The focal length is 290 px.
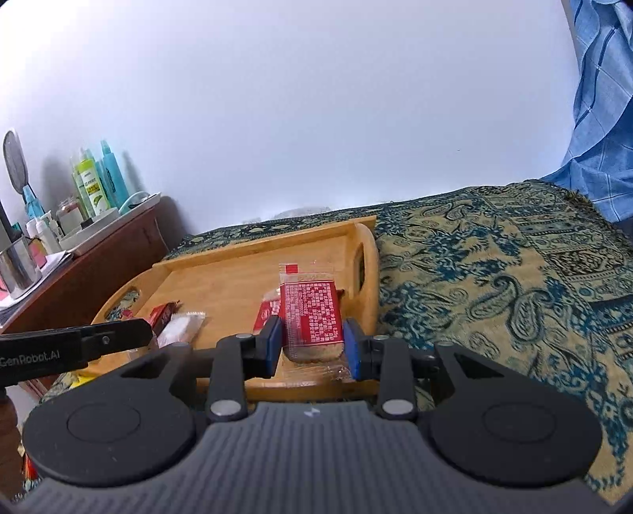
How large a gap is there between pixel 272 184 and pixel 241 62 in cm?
27.8

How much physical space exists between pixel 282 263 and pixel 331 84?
36.3 cm

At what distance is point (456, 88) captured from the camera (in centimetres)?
44.5

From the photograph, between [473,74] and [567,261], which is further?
[473,74]

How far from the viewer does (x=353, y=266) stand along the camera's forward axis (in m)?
0.307

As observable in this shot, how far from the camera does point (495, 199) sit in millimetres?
405

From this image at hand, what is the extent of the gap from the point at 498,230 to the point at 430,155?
0.852 feet

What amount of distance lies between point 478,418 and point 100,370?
336 mm

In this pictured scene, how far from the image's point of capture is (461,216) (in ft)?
1.257

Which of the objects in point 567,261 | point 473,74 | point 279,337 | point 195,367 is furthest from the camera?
point 473,74

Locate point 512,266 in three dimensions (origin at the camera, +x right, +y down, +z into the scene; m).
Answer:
(0.202, 0.014, 0.252)

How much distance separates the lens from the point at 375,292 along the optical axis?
22.4 cm

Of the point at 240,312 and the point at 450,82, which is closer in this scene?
the point at 240,312

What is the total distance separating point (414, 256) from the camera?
1.042 feet

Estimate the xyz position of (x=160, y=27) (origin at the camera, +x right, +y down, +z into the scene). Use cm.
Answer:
(-36.1, -53.0, 46.8)

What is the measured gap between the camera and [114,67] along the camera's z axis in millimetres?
531

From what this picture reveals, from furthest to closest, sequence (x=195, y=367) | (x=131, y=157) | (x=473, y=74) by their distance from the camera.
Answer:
1. (x=131, y=157)
2. (x=473, y=74)
3. (x=195, y=367)

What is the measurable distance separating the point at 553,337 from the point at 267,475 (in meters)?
0.232

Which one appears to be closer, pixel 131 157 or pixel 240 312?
pixel 240 312

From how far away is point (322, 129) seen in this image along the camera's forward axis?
54.4cm

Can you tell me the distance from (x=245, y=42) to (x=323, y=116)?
0.754 ft

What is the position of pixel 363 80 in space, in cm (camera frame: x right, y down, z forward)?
(9.2, -32.2, 48.0)

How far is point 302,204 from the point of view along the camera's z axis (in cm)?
63.2
